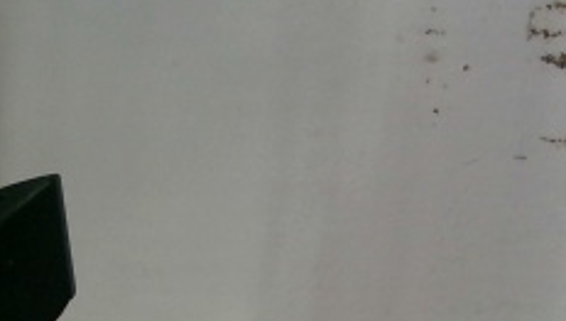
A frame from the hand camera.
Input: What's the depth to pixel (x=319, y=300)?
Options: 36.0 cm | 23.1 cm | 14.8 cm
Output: 23.1 cm
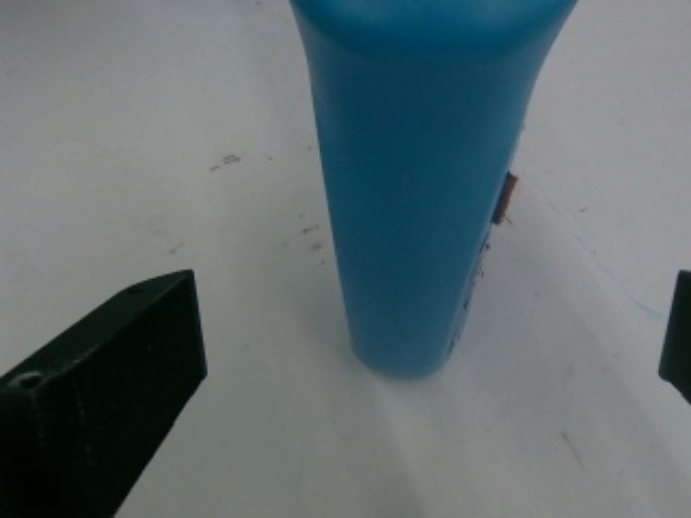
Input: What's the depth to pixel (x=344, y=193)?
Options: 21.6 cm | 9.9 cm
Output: 9.9 cm
